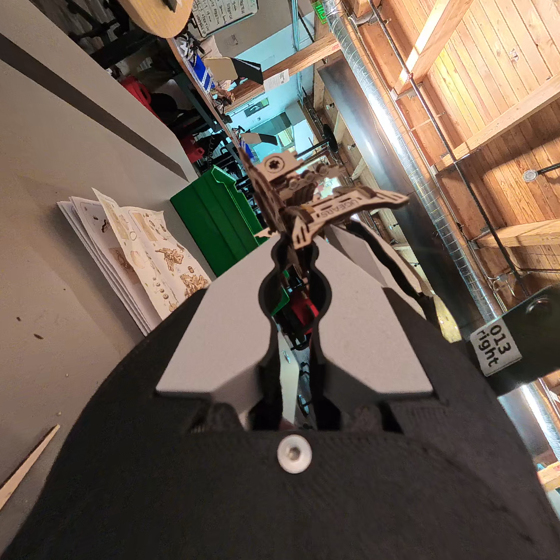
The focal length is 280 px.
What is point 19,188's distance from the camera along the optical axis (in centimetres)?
22.4

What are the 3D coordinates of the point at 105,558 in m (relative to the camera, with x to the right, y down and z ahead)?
(-0.024, 0.038, 0.043)

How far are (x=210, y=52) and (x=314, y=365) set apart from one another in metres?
4.469

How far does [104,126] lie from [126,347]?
0.346 metres

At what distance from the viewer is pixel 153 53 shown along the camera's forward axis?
2292mm

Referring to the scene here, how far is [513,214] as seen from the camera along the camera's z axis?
3.357 m

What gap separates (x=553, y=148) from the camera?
97.01 inches

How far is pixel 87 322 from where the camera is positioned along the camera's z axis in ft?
0.739

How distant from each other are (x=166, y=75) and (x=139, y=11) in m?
3.154

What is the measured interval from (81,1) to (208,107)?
215.1 cm

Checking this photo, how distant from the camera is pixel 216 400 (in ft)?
0.215

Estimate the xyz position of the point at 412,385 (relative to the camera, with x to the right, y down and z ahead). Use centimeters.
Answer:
(3.1, 2.4, 6.4)

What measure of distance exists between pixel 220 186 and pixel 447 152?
4487 millimetres

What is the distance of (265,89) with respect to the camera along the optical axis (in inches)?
165.85

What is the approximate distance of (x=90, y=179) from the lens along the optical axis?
315 mm

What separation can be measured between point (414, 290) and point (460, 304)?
191.18 inches

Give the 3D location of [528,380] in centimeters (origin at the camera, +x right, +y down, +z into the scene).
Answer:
(16.9, 6.7, 18.1)

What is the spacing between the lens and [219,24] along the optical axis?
135.2 cm
